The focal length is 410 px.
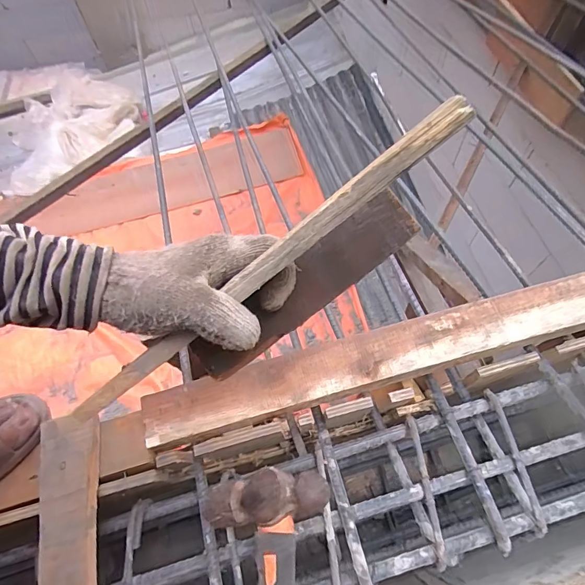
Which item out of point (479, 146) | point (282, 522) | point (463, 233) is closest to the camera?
point (282, 522)

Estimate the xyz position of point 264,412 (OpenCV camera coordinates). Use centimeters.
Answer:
(-3.0, 12.7, 43.7)

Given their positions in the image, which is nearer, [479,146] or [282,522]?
[282,522]

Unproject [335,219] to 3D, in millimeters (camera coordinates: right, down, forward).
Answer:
(24, -40, 229)

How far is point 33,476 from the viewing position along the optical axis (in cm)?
43.2

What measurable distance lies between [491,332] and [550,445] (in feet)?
0.440

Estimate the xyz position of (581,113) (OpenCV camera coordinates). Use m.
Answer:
(0.700, -0.435, 1.004)

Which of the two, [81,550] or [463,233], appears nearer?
[81,550]

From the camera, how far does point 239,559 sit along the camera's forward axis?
0.413 meters

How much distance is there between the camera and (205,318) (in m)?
0.240

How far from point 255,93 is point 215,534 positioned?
2.708m

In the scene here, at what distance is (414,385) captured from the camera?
0.535 m

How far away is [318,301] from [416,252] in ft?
1.961

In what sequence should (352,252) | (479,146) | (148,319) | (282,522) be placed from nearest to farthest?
(148,319), (352,252), (282,522), (479,146)

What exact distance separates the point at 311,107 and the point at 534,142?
1432 mm

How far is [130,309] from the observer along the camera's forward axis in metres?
0.260

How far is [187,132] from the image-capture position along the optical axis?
2.582 m

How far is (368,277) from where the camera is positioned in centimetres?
57.3

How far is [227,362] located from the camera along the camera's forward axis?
336 millimetres

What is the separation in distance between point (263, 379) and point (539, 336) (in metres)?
0.306

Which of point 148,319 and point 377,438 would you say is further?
point 377,438

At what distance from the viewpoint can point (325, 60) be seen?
239.6 cm

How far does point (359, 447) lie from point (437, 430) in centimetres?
21.1
